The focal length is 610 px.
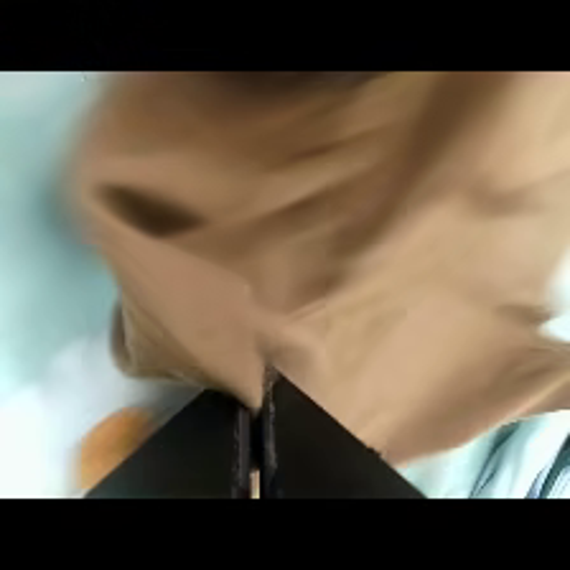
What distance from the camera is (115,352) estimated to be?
9.86 inches

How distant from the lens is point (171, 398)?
28.9cm

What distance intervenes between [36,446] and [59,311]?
2.32 inches

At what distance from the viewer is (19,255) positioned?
20.0cm

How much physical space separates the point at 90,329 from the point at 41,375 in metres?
0.024

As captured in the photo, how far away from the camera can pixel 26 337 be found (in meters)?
0.216

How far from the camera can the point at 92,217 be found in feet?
0.692

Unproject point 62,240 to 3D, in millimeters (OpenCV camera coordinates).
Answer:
(-70, -19, 210)

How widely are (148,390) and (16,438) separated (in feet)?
0.202

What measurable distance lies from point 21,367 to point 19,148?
7.9 cm

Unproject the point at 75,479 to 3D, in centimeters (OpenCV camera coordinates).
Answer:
(-8.2, 8.0, 26.4)

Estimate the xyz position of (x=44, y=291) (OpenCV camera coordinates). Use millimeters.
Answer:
(-77, -1, 214)

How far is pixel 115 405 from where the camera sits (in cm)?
26.4

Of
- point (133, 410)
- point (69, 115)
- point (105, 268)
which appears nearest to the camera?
point (69, 115)

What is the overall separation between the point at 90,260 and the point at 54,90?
2.42 inches

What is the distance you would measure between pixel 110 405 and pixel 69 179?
106 millimetres

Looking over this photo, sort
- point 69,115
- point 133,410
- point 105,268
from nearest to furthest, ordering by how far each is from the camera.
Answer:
point 69,115
point 105,268
point 133,410

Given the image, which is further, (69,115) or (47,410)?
(47,410)

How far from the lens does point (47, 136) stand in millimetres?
191

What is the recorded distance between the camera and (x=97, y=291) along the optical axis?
23.1 cm

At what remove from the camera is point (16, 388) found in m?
0.222

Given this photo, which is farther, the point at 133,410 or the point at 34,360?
the point at 133,410
